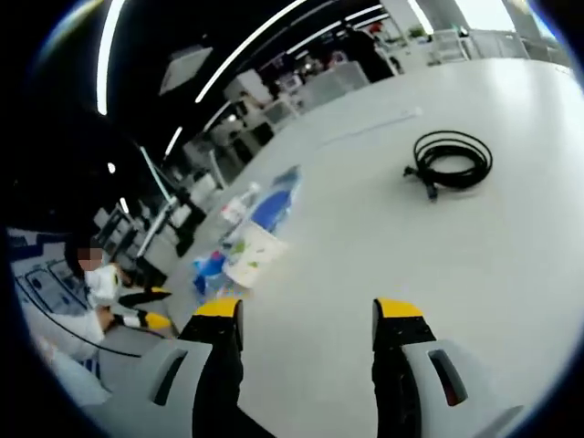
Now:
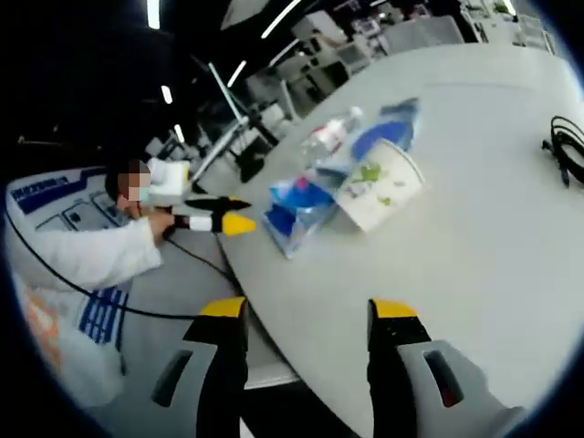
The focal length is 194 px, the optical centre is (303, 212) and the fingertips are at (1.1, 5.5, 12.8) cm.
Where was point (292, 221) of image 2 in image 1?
[204, 287]
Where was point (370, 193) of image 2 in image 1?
[241, 261]
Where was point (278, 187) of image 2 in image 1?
[199, 261]
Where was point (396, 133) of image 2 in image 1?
[278, 203]
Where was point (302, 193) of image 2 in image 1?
[216, 263]
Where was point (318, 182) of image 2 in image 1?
[226, 254]
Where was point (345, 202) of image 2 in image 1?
[226, 269]
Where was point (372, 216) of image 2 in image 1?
[248, 277]
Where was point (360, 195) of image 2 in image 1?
[235, 263]
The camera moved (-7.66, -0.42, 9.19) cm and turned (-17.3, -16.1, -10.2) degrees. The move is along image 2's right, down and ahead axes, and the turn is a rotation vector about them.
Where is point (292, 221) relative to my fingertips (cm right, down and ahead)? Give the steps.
Same point in image 1: (204, 287)
Lens distortion: too large to triangulate
Depth ≈ 28.8 cm
Right of the camera = (x - centre x) * depth / focal length = (292 - 303) * 28.8 / 194 = -1.6 cm
Down from the camera = (y - centre y) * depth / focal length = (221 - 212) * 28.8 / 194 = 1.3 cm
Offset = (right, down, depth) - fingertips = (-1.6, 1.3, 28.8) - (1.1, 5.5, 12.8) = (-2.7, -4.2, 16.0) cm
If I closed now, would that point be between the fingertips? no
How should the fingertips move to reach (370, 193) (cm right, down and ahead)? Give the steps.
Same point in image 1: (241, 261)
Lens distortion: too large to triangulate
Depth ≈ 17.2 cm
Right of the camera ≈ 6.2 cm
Down from the camera ≈ -1.8 cm
Offset = (right, down, depth) - fingertips = (6.2, -1.8, 17.2) - (1.1, 5.5, 12.8) = (5.1, -7.3, 4.4) cm
If I closed now, would that point be between the fingertips? no
